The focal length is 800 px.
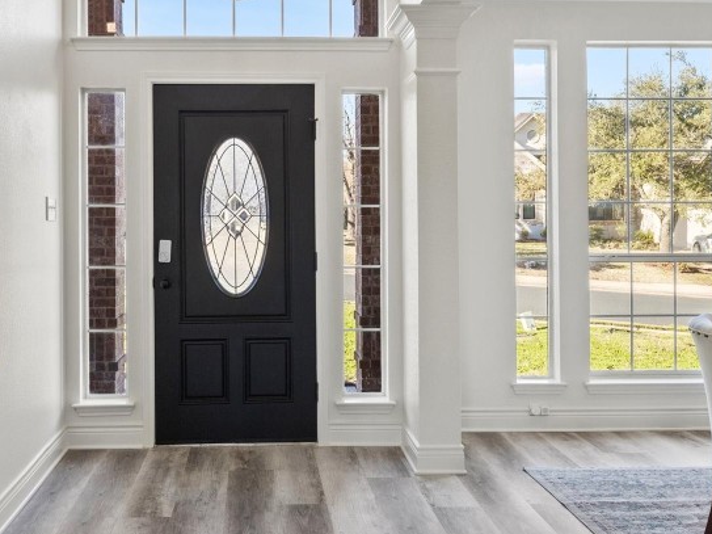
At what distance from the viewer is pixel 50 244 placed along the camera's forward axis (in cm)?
416

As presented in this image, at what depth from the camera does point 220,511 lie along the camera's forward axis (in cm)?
363

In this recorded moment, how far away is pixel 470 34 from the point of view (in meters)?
4.97

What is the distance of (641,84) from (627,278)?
123 cm

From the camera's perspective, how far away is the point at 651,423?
524cm

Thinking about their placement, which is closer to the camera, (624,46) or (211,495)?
(211,495)

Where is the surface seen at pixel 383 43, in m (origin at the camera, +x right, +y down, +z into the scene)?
(0.15, -1.29, 4.57)

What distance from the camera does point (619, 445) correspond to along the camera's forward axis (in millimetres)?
4886

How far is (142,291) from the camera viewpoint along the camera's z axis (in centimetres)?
453

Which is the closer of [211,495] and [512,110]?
[211,495]

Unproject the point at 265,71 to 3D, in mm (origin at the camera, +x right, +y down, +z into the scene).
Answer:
(-528, -1135, 4555)

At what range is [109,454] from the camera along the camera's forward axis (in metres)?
4.46

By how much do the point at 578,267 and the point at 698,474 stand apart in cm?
136

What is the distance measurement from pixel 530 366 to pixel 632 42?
2134mm

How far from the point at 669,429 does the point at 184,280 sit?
312cm

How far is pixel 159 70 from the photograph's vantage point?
449 cm

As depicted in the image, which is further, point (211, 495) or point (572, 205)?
point (572, 205)

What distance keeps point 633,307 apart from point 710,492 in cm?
149

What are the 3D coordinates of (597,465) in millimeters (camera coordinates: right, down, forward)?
(1262, 1037, 4480)

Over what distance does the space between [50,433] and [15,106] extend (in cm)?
177

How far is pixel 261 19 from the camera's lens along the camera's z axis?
15.1ft
